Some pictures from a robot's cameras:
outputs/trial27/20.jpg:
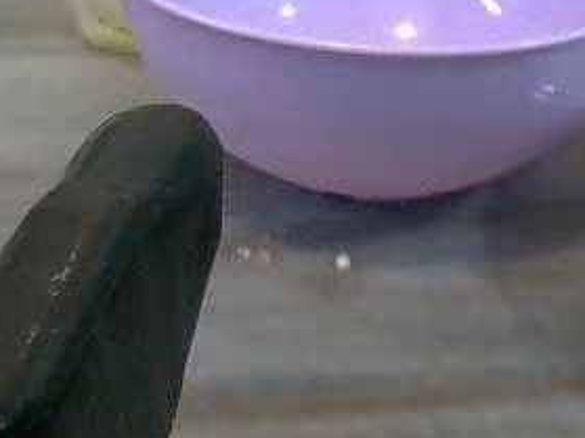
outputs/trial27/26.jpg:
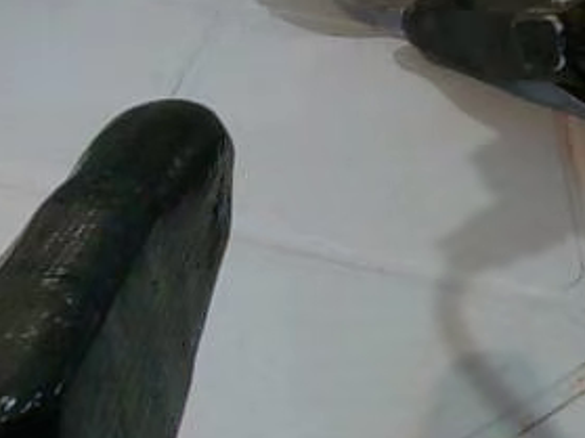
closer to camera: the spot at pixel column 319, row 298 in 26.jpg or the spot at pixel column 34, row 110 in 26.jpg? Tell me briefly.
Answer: Going with the spot at pixel column 319, row 298 in 26.jpg.
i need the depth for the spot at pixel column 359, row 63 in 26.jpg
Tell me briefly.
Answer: Maybe 262 mm.
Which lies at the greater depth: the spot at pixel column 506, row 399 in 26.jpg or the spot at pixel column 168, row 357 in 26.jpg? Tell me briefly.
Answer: It would be the spot at pixel column 506, row 399 in 26.jpg.
